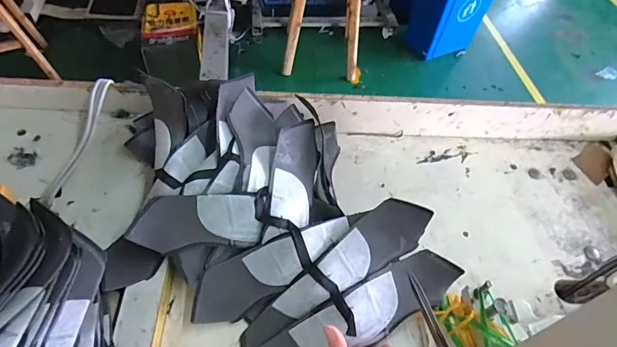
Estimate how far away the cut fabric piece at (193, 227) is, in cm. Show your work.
Endpoints: (123, 235), (262, 223)
Actual span ≈ 18.3 cm
Apparent span = √((262 - 123)² + (235 - 223)²) = 140 px
Focal length ≈ 390 px
Distance = focal length · actual span / apparent span = 390 · 18.3 / 140 = 51.0 cm
